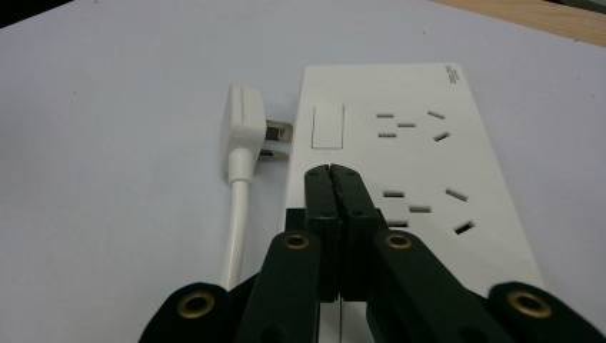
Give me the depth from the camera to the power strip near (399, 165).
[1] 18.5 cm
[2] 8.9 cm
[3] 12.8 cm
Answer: [3] 12.8 cm
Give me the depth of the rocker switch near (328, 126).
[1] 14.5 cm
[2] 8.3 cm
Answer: [1] 14.5 cm
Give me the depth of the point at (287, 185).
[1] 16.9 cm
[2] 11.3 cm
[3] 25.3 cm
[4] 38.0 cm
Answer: [2] 11.3 cm
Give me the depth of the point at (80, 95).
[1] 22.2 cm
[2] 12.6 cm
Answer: [1] 22.2 cm
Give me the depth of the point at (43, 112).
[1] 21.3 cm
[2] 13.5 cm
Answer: [1] 21.3 cm
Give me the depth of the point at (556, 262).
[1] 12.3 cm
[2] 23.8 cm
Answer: [1] 12.3 cm
